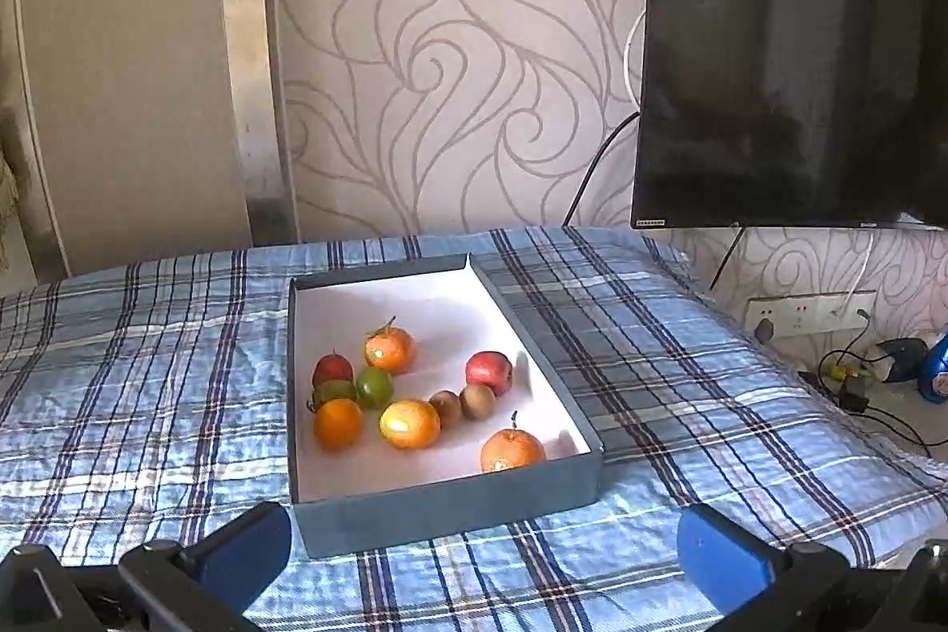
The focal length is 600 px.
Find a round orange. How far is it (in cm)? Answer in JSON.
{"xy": [337, 420], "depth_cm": 37.6}
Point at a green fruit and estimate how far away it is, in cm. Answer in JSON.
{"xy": [373, 381], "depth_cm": 41.6}
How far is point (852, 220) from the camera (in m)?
0.845
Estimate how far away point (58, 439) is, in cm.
39.2
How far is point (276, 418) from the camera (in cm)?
42.1
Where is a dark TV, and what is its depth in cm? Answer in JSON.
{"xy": [836, 70], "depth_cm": 68.8}
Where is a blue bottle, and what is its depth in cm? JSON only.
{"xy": [942, 367], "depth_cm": 98.5}
